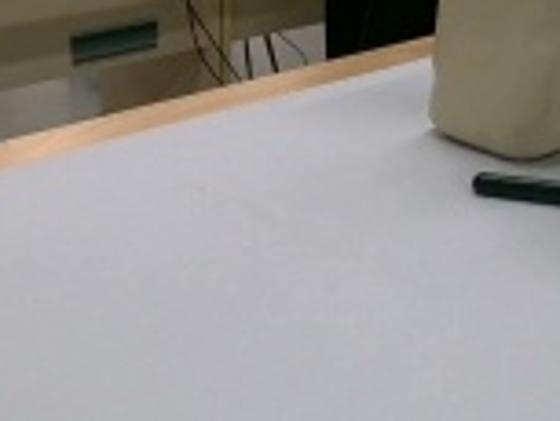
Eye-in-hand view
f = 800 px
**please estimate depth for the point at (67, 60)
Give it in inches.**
62.5 inches

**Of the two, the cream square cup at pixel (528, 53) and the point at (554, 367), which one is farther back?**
the cream square cup at pixel (528, 53)

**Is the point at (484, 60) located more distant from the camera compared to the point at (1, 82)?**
no

